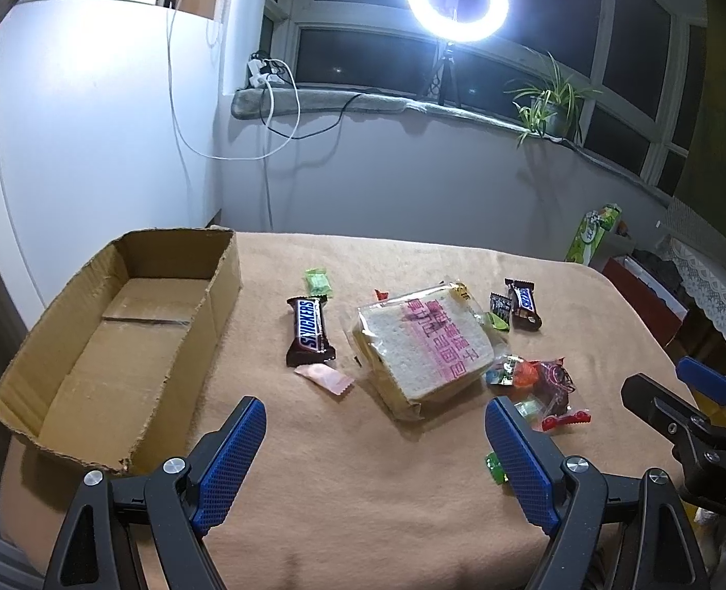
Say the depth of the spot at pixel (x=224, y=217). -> approximately 82 centimetres
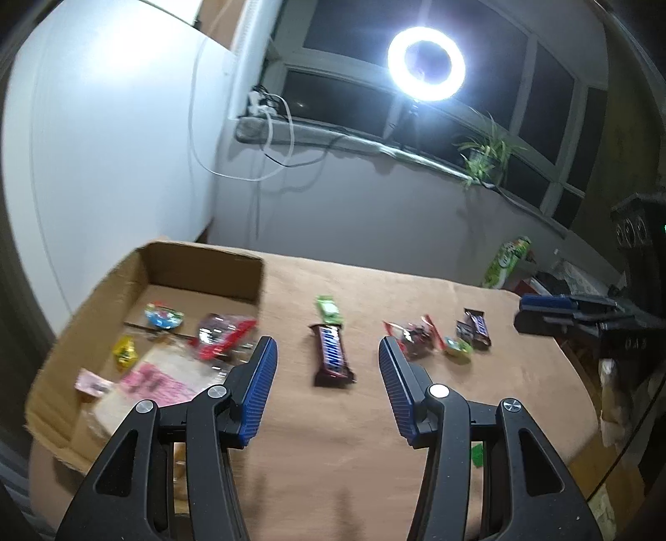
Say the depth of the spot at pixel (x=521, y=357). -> approximately 33 centimetres
